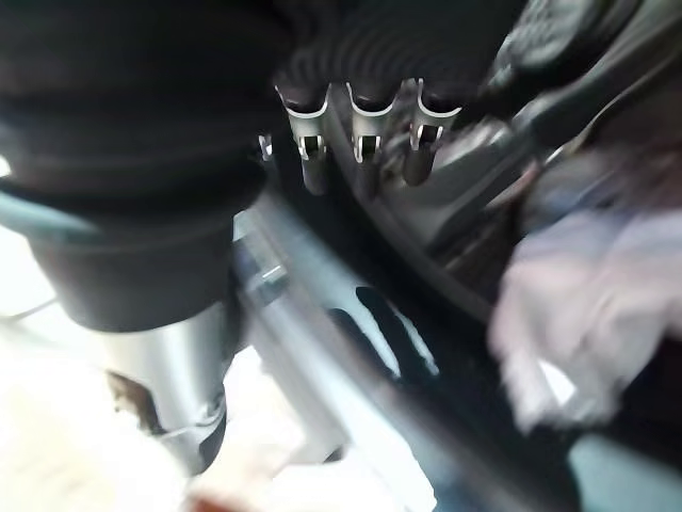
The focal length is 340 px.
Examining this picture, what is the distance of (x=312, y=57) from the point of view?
0.207 feet

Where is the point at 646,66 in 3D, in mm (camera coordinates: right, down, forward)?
(168, -107, 172)

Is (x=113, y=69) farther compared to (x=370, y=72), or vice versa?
(x=370, y=72)

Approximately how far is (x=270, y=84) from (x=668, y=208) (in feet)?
0.68

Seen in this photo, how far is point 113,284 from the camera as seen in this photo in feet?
0.23

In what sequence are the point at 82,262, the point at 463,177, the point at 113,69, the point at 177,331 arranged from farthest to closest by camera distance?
the point at 463,177 → the point at 177,331 → the point at 82,262 → the point at 113,69

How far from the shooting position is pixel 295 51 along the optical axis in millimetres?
60

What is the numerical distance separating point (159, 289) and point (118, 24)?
50 mm

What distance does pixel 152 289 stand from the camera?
0.07 m

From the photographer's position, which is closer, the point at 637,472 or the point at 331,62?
the point at 331,62

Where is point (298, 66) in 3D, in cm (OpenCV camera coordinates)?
(-0.5, -4.0, 6.5)

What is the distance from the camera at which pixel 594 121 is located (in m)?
0.18

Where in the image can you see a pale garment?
(564,309)

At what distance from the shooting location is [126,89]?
0.150 ft

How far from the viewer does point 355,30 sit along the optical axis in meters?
0.06

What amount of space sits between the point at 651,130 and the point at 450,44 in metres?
0.18

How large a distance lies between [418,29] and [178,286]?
0.07m

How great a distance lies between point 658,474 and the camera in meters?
0.14
